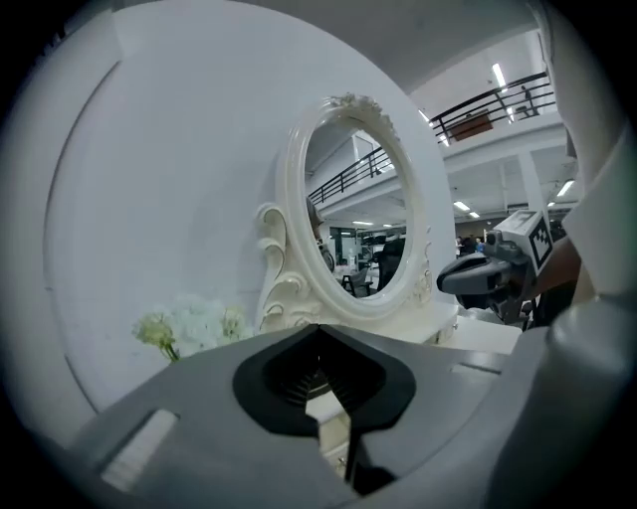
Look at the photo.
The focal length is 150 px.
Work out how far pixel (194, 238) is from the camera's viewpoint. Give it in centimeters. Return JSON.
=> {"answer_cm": 24.7}
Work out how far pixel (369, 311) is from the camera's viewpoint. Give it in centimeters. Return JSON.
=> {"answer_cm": 38.8}
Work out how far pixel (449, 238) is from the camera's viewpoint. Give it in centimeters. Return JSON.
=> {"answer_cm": 73.4}
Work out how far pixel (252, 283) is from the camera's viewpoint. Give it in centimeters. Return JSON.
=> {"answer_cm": 29.2}
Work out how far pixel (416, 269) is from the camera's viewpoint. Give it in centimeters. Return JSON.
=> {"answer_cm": 49.4}
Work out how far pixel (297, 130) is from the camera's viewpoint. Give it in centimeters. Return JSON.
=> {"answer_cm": 27.9}
